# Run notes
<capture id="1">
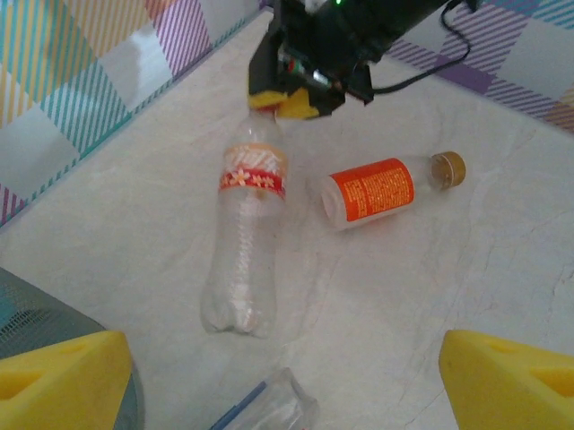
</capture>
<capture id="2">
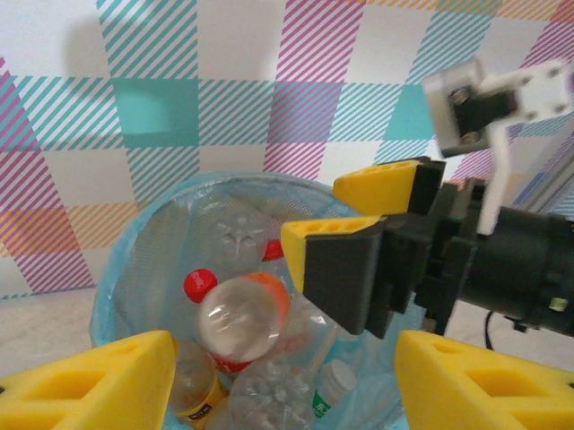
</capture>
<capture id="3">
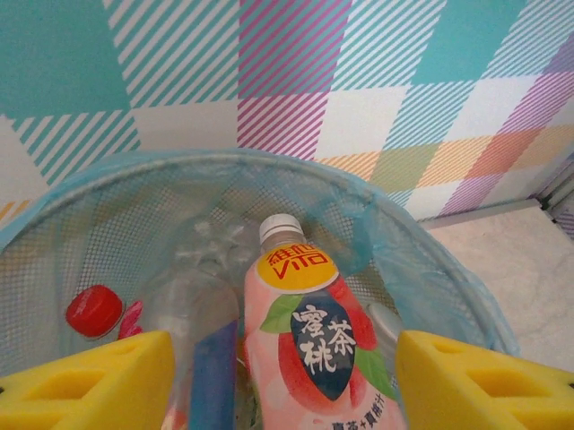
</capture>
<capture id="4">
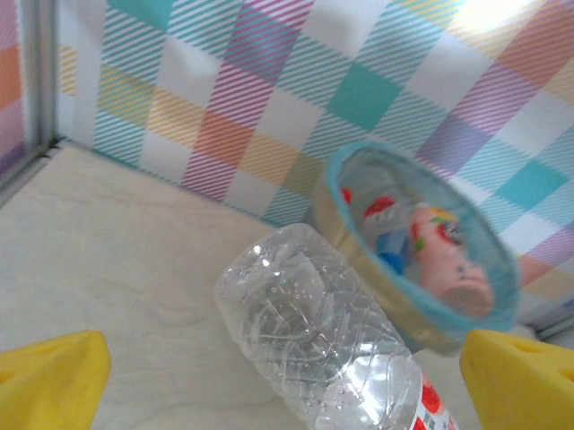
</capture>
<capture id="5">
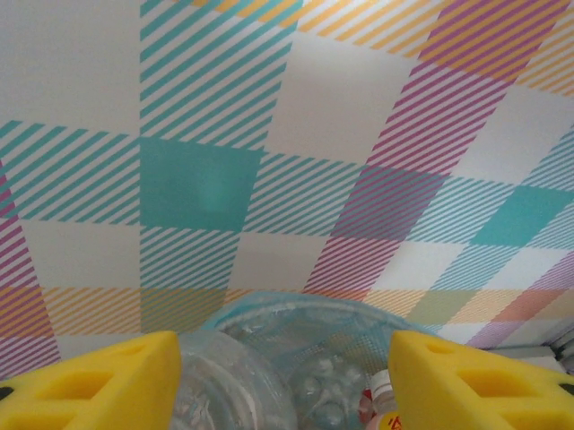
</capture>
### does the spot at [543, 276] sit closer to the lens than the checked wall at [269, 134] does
No.

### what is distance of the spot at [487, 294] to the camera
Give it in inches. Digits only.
19.6

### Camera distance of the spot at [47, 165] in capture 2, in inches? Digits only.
16.1

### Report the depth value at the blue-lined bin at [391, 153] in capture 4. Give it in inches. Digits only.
19.3

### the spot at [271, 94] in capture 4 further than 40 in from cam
No.

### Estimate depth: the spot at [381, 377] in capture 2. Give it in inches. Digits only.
10.0

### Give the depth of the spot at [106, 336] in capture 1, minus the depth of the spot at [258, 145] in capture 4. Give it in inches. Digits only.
-21.2

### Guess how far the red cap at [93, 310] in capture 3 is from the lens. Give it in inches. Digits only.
8.2

